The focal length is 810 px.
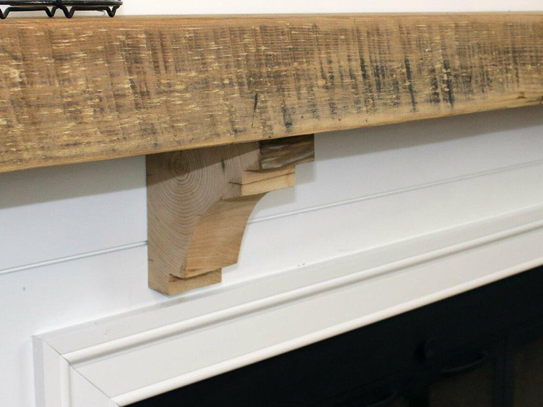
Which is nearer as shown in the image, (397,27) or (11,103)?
(11,103)

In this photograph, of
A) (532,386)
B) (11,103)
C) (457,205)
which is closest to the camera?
(11,103)

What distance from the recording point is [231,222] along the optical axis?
88 cm

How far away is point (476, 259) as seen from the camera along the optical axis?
1.21m

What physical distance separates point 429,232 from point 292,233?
25 centimetres

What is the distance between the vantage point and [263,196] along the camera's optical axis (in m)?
0.93

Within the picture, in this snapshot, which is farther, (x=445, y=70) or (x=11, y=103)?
(x=445, y=70)

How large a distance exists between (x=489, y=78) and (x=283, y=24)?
25 cm

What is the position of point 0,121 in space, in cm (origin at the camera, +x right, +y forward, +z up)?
(-17, 52, 5)

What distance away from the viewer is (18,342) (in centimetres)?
83

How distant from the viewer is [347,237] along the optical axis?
1.06m

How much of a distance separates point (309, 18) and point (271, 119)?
10cm

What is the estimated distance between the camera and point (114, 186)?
863 millimetres

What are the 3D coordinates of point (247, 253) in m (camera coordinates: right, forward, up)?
(-0.03, 0.97, -0.06)

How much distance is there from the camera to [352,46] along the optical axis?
0.69m

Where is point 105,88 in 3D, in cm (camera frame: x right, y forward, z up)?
(-11, 56, 8)

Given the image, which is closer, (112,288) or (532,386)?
(112,288)

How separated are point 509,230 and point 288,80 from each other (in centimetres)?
69

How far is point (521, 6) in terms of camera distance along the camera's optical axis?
3.91 feet

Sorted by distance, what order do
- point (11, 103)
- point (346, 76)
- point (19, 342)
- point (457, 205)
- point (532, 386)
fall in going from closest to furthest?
point (11, 103), point (346, 76), point (19, 342), point (457, 205), point (532, 386)

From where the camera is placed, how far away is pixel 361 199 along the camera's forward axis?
1.06 metres

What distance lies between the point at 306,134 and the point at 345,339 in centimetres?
50

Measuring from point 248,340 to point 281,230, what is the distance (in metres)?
0.14
